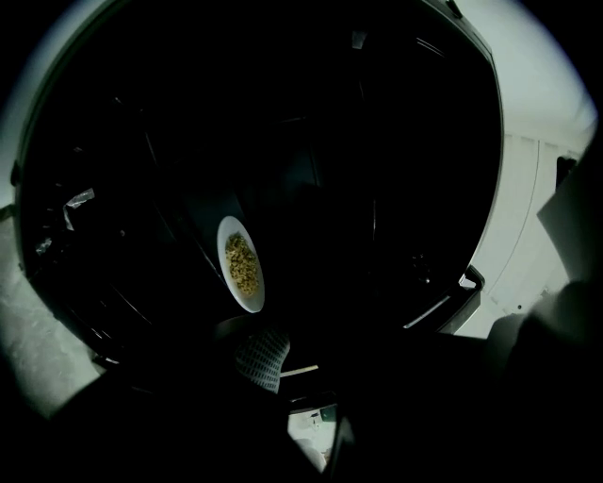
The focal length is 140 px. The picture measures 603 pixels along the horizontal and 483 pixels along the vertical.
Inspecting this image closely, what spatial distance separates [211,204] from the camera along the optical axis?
323mm

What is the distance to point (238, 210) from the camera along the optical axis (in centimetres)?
34.4

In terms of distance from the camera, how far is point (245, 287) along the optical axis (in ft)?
0.618

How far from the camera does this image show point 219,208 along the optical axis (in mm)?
330

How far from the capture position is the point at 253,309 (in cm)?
18.6
